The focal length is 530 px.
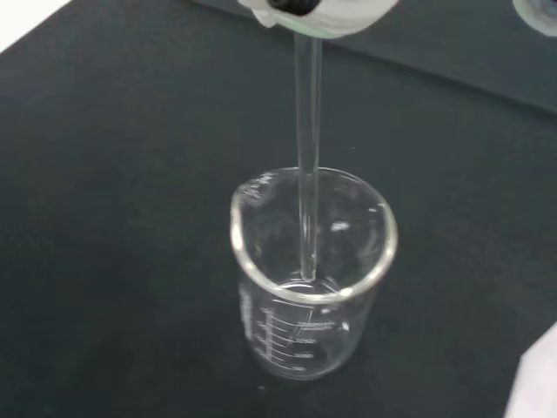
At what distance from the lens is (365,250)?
243 mm

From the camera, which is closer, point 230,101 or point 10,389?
point 10,389

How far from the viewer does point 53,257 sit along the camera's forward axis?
1.059 ft

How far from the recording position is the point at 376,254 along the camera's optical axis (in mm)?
225

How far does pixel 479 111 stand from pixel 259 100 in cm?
16.8

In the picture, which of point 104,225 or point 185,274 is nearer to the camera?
point 185,274

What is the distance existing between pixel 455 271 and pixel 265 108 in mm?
184

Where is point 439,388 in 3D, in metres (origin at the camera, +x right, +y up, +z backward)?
(0.083, -0.094, -0.280)

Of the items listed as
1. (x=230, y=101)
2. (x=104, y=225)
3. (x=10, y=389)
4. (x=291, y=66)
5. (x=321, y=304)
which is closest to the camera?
(x=321, y=304)

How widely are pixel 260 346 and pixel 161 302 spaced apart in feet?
0.244

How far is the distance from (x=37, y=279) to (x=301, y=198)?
17.1cm

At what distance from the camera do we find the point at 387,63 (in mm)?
444

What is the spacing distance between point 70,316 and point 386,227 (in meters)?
0.187

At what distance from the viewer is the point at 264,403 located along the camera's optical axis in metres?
0.273

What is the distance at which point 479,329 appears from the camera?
0.988 ft

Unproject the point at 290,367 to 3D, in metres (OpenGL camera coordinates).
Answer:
(0.005, -0.079, -0.266)

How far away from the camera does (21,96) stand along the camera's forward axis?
40.8 centimetres

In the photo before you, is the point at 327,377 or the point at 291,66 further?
the point at 291,66

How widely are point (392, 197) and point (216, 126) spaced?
0.139 meters

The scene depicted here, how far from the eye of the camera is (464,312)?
30.8cm

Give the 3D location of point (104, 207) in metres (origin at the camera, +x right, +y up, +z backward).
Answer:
(-0.114, 0.001, -0.346)

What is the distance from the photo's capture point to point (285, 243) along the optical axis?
10.50 inches

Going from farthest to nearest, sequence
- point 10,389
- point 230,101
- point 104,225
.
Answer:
point 230,101
point 104,225
point 10,389
